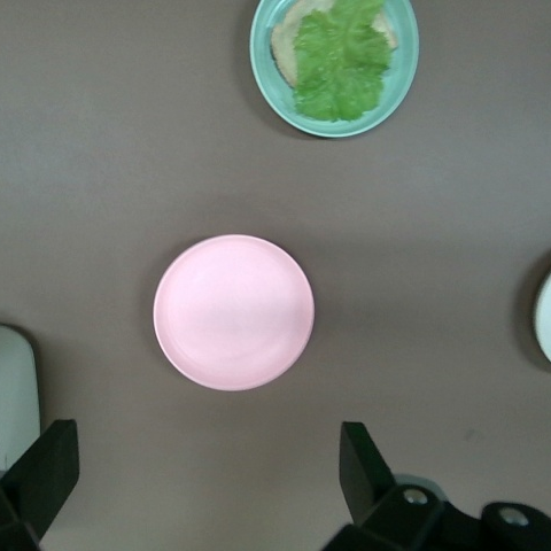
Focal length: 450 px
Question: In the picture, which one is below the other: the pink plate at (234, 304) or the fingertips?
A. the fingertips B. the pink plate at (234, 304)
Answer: A.

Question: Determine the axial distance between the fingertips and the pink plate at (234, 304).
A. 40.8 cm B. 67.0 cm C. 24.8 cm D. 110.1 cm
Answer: A.

